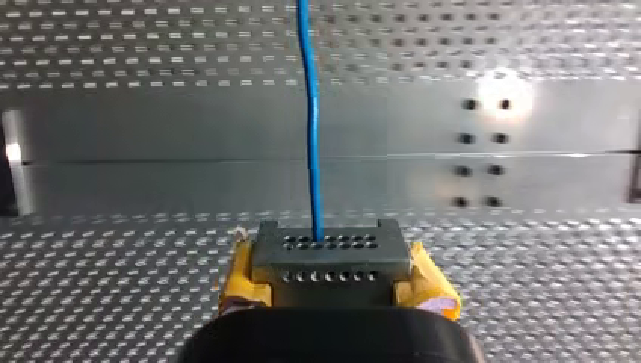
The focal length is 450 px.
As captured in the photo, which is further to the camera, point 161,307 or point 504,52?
point 161,307

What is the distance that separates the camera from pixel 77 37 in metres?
0.40

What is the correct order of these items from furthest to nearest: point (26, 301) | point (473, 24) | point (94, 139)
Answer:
point (26, 301), point (94, 139), point (473, 24)

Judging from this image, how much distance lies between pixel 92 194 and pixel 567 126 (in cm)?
44.2

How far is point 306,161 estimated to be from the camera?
42.2 centimetres

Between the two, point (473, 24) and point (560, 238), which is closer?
point (473, 24)

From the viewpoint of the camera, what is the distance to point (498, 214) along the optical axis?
43.3 centimetres

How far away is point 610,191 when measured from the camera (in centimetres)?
42.6

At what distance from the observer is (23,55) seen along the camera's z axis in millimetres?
400

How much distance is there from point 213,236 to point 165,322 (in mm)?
108

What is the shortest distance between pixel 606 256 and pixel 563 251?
0.04 m

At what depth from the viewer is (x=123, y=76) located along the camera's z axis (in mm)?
404

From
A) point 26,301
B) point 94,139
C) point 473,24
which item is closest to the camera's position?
point 473,24

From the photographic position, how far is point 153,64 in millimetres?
401

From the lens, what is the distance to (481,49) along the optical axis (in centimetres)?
39.4

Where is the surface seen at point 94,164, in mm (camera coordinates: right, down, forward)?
(-212, -28, 425)

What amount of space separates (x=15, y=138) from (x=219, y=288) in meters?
0.23

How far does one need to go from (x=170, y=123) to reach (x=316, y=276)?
331 millimetres

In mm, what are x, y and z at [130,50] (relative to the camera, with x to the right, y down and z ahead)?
(-167, -125, 398)

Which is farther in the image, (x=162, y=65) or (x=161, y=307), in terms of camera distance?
(x=161, y=307)

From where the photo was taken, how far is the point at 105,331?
46.9cm

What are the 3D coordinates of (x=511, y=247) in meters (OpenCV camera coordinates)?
(0.183, 0.051, 0.442)

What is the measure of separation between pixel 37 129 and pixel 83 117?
4.6 centimetres
